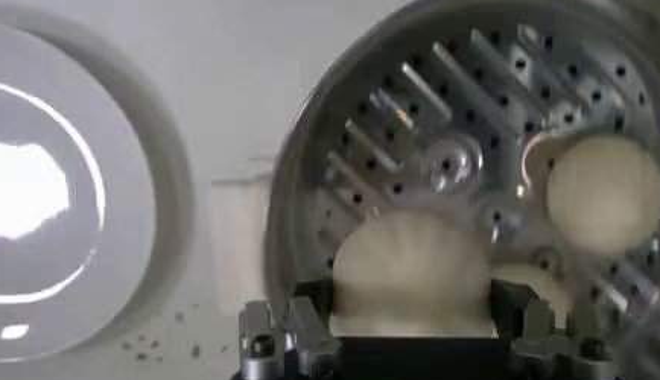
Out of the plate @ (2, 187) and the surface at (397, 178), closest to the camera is the surface at (397, 178).
